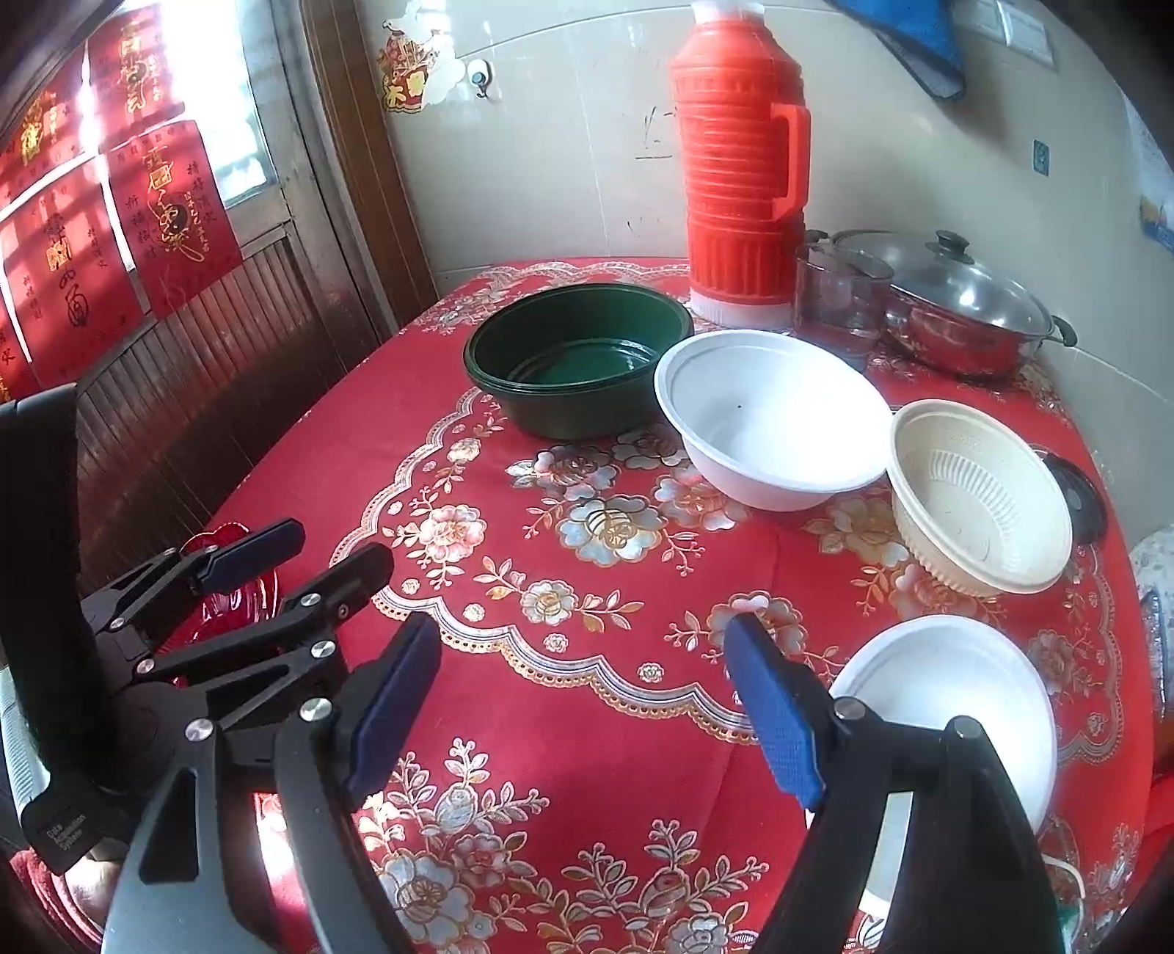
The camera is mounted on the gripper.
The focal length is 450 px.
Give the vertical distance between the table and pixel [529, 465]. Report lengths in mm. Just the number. 0
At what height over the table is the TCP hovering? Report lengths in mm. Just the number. 92
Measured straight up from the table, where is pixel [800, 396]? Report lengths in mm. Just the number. 25
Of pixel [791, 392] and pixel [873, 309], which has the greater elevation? pixel [873, 309]
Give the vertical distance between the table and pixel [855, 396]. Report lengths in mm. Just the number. 43
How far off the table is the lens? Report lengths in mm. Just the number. 210
